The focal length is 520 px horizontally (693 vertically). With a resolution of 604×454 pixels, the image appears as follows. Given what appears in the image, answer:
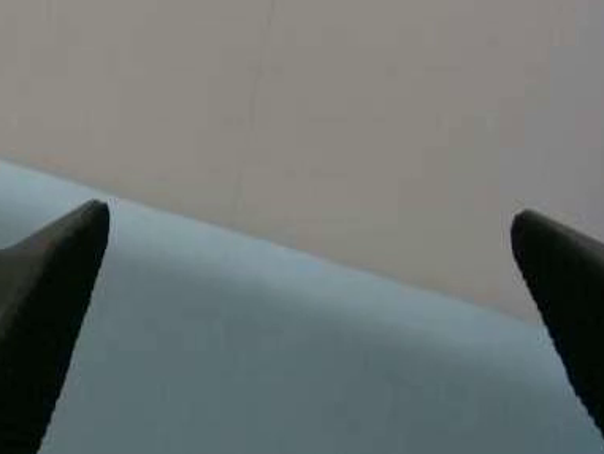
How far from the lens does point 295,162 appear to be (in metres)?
0.708

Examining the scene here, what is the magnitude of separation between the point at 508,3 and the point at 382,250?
0.302m

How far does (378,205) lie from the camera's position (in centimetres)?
73.5

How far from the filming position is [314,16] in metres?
0.677

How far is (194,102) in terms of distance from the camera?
0.672m

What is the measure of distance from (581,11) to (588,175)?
0.569 feet

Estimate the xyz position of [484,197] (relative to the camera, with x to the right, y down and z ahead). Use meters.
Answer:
(0.259, -0.031, 0.755)

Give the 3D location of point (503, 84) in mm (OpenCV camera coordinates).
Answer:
(277, -148, 732)

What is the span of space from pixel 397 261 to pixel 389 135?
0.447 ft

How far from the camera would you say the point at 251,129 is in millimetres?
691

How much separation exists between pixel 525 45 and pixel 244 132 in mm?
397

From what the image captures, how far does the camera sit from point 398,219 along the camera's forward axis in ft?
2.437

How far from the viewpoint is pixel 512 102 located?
73.8 centimetres

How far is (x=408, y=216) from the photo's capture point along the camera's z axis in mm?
744

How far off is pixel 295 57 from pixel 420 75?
0.570ft

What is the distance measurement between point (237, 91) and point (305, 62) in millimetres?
95

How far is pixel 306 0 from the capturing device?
67.2 cm

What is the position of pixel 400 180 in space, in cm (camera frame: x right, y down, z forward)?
(13.5, -4.9, 73.4)
